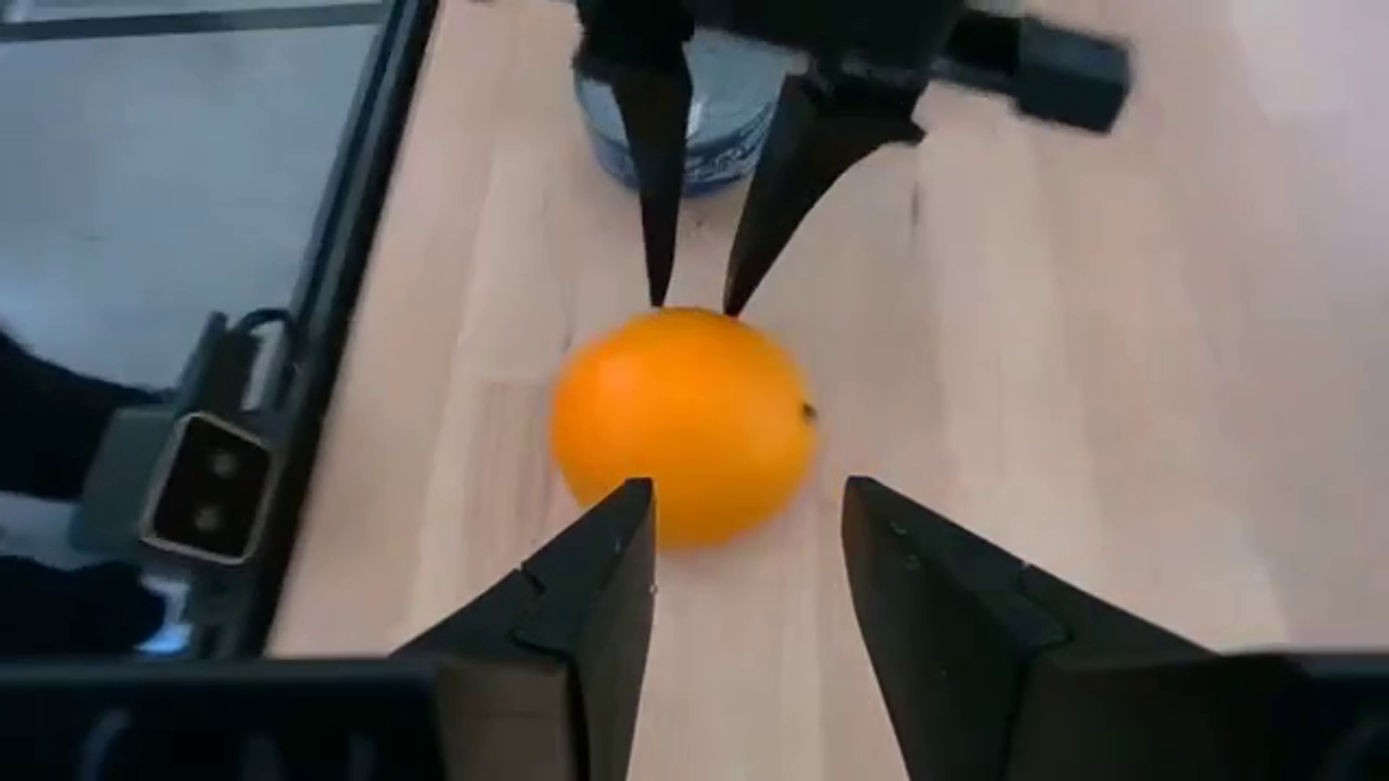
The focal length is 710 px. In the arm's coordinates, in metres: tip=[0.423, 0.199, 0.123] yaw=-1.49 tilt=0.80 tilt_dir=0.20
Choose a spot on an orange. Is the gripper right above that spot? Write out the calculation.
Orange: at (684, 424)
Spot straight below the gripper: (773, 614)
Gap right in the picture ≈ -0.021 m
Gap up in the picture ≈ 0.041 m
Picture right, in the arm's axes = (cos(yaw), sin(yaw)) = (cos(-1.49), sin(-1.49)) = (0.081, -0.997)
Picture up, in the arm's axes = (-sin(yaw), cos(yaw)) = (0.997, 0.081)
Move = gap right * picture right + gap up * picture up = -0.021 * (0.081, -0.997) + 0.041 * (0.997, 0.081) = (0.039, 0.024) m
New position = tip + move = (0.423, 0.199) + (0.039, 0.024) = (0.462, 0.223) m
Length of the move = sqrt(0.039^2 + 0.024^2) = 0.046 m
Lined up (within 0.02 m)? 0.046 >= 0.02, so no
